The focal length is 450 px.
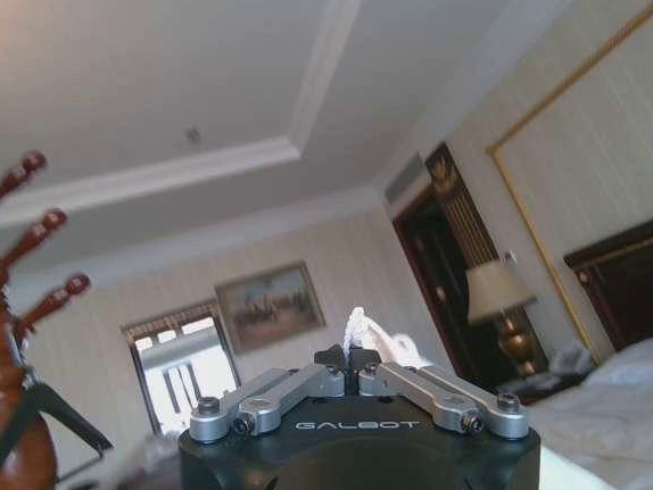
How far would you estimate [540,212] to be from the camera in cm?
265.3

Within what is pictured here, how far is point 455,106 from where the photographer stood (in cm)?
305.3

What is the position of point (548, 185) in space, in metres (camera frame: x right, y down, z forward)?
(1.254, -0.334, 2.547)

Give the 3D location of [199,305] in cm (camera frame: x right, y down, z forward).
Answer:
(-103.2, 49.0, 361.4)

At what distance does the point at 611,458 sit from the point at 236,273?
9.948 feet

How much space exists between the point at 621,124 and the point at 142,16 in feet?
7.048

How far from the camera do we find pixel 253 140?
9.840ft

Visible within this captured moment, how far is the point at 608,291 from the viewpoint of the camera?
7.593 ft

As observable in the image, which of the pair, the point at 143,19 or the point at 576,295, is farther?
the point at 576,295

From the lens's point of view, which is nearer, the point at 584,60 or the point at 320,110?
the point at 584,60

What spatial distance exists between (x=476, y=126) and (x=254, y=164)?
1488 mm

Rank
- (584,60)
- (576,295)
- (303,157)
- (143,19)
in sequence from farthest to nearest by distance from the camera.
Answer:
1. (303,157)
2. (576,295)
3. (584,60)
4. (143,19)

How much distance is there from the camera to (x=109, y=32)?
178.3 centimetres

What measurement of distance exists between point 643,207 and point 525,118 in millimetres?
803

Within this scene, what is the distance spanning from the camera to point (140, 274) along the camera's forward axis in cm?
361.2

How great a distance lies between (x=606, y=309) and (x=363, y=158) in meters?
2.085

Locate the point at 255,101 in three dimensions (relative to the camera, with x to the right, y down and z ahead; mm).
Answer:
(-412, -827, 2594)

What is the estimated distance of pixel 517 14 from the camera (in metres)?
2.421

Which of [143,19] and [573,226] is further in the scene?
[573,226]

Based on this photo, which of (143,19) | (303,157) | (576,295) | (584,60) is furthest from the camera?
(303,157)

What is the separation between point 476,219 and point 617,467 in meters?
2.160

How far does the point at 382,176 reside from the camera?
4.177 meters

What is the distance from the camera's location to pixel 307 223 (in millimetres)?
4132
